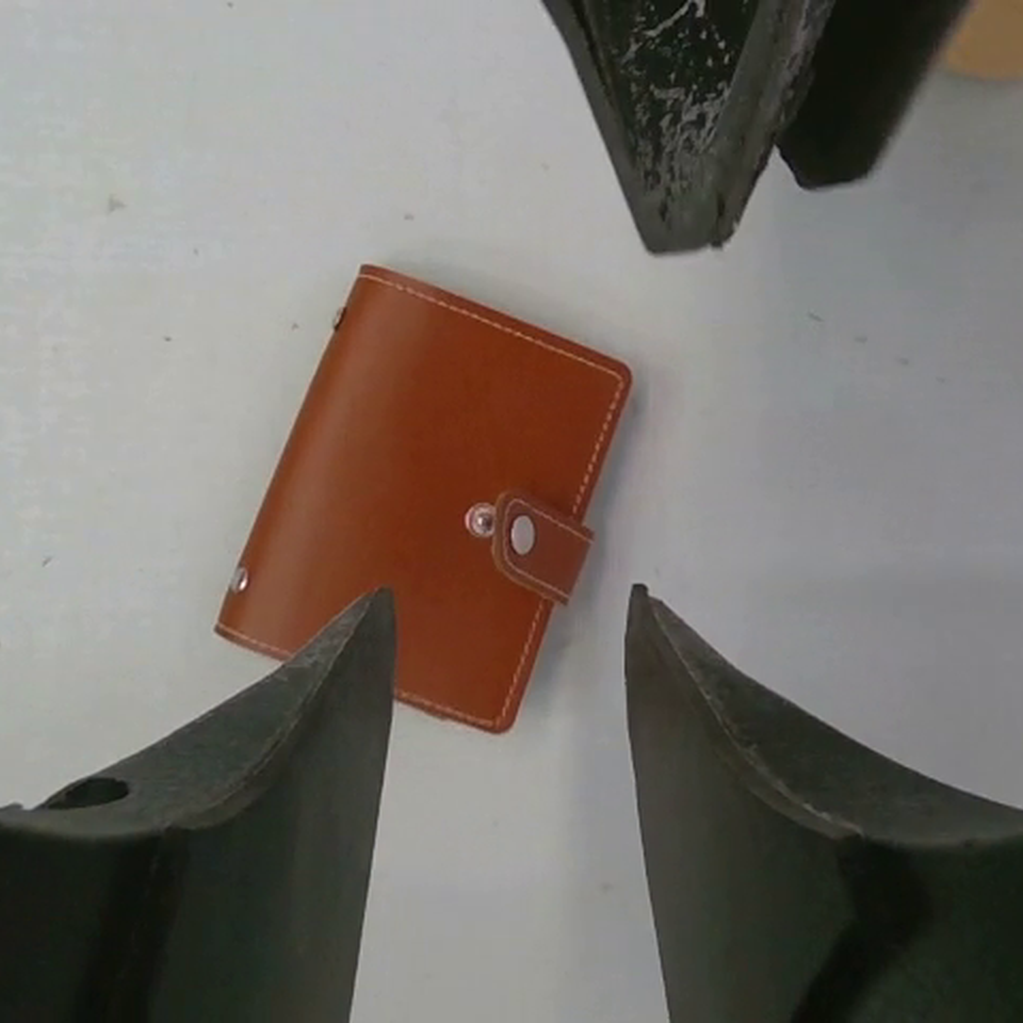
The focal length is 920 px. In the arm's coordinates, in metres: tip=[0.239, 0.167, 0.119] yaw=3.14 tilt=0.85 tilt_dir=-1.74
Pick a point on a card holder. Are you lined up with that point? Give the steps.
Card holder: pixel (425, 506)
Going straight down, the gripper lands at: (445, 558)
Offset right in the picture ~ -0.005 m
Offset up in the picture ~ 0.014 m
Picture right, in the arm's axes = (cos(yaw), sin(yaw)) = (cos(3.14), sin(3.14)) = (-1.000, 0.002)
Picture up, in the arm's axes = (-sin(yaw), cos(yaw)) = (-0.002, -1.000)
Move = offset right * picture right + offset up * picture up = -0.005 * (-1.000, 0.002) + 0.014 * (-0.002, -1.000) = (0.005, -0.014) m
Target = tip + move = (0.239, 0.167) + (0.005, -0.014) = (0.244, 0.153) m
Length of the move = sqrt(0.005**2 + (-0.014)**2) = 0.015 m
Lined up (within 0.02 m)? 0.015 < 0.02, so yes
